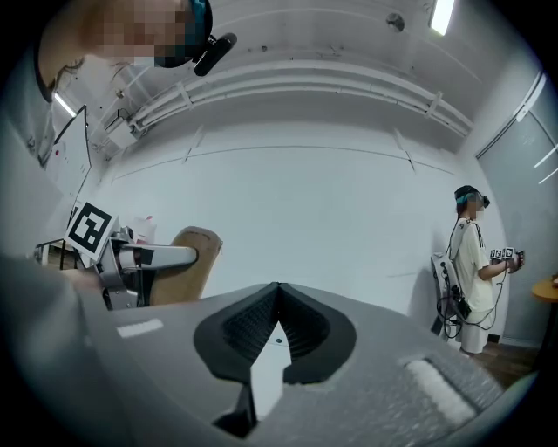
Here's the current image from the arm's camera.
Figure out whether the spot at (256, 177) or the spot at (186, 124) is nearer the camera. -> the spot at (256, 177)
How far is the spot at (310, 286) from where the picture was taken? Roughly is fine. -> 0.74 m
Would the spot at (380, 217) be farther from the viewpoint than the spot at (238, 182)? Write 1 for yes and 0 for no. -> 0
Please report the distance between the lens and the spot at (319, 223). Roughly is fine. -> 0.86 m
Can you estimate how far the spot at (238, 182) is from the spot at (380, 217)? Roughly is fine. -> 1.13 m
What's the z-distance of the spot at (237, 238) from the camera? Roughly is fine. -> 0.89 m
